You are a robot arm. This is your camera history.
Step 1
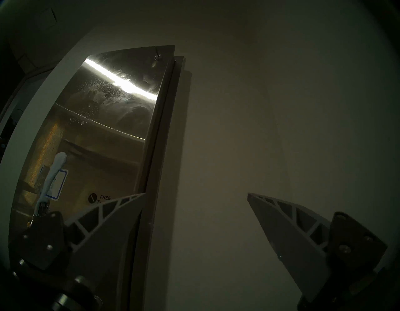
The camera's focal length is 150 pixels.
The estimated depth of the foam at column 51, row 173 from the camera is 24.4 centimeters.
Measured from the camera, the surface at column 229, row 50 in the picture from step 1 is 50.4 centimeters away.
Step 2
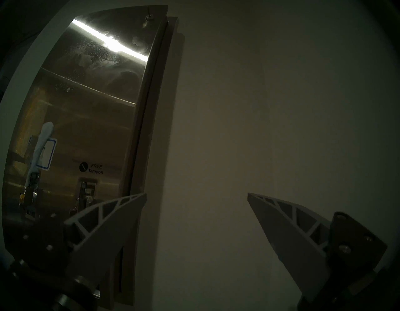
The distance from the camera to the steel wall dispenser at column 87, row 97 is 25.8 centimeters.
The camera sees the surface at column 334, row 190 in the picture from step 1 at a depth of 27.3 centimeters.
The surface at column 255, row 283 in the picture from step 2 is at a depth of 24.8 centimeters.
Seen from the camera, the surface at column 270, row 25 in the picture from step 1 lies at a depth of 58.0 centimeters.
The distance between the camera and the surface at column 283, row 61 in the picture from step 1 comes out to 46.6 centimeters.
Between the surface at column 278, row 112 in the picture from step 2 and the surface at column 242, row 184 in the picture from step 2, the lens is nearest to the surface at column 242, row 184 in the picture from step 2.
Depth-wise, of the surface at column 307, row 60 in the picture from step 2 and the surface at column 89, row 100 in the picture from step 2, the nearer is the surface at column 89, row 100 in the picture from step 2.
